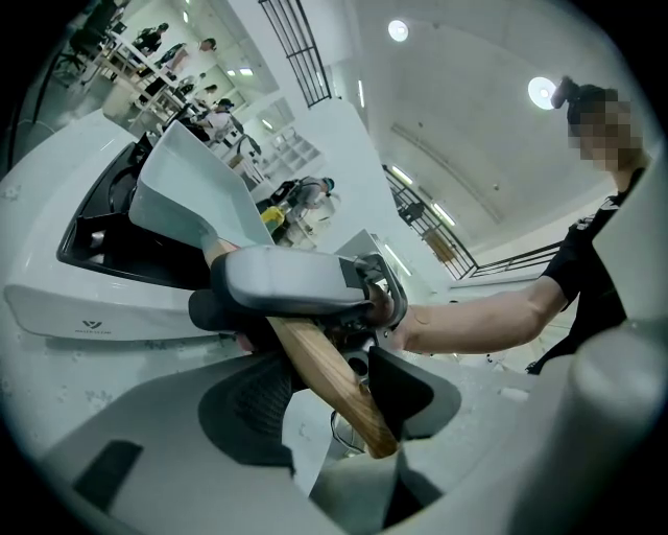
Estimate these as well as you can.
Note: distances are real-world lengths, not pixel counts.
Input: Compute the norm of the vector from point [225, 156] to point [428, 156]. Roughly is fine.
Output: Around 655 centimeters, point to point.
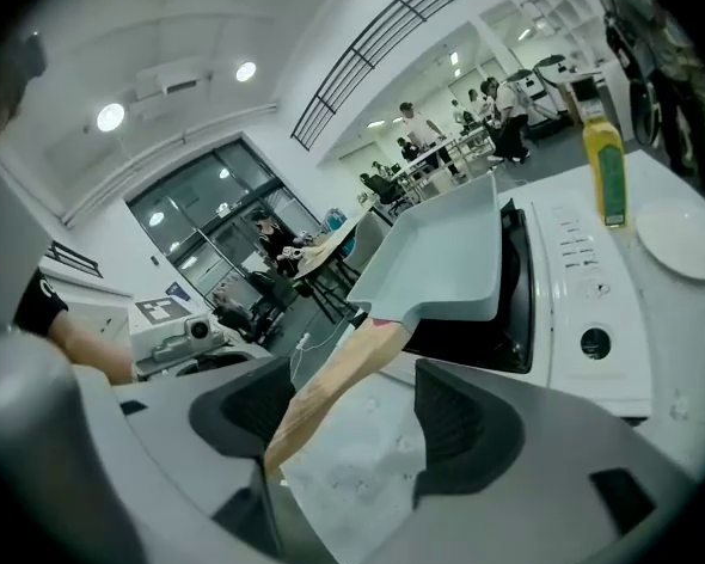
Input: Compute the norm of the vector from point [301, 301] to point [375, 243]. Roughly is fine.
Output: Around 289 centimeters, point to point.
